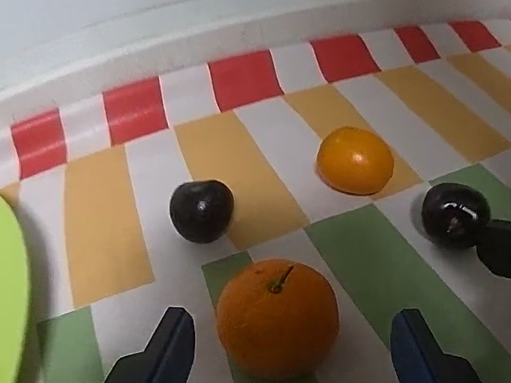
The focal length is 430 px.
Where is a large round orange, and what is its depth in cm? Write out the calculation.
Position in the image: (276, 319)
Edge pixels: (215, 320), (339, 320)
Apparent span = 339 - 215 = 124 px
Real span ≈ 3.9 cm
Depth = focal length * real span / apparent span = 430 * 3.9 / 124 = 13.5 cm
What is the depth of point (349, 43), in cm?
29.6
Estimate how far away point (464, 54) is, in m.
0.31
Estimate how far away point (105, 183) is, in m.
0.22
